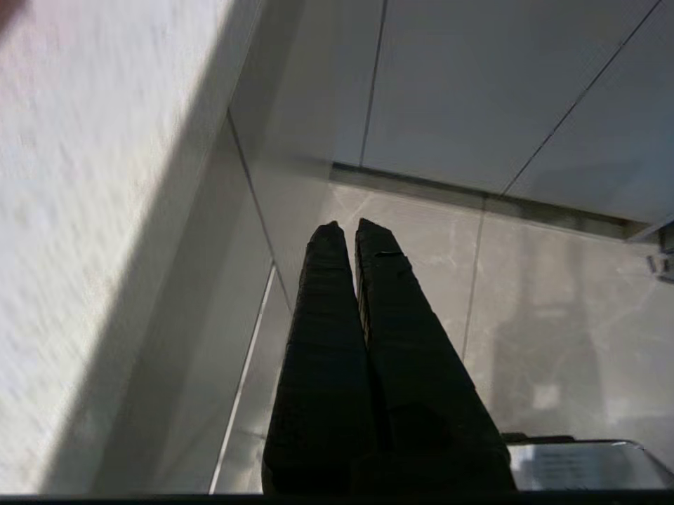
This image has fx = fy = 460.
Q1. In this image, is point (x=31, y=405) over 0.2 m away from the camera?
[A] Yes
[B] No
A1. [B]

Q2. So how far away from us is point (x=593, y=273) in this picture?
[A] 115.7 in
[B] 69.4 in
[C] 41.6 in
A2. [C]

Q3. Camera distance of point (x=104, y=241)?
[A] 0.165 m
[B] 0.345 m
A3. [A]

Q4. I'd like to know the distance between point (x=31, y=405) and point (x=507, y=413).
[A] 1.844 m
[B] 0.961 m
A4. [B]

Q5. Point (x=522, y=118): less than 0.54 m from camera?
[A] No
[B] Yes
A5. [A]

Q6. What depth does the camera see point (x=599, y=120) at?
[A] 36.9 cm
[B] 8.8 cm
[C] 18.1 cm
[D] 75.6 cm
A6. [D]

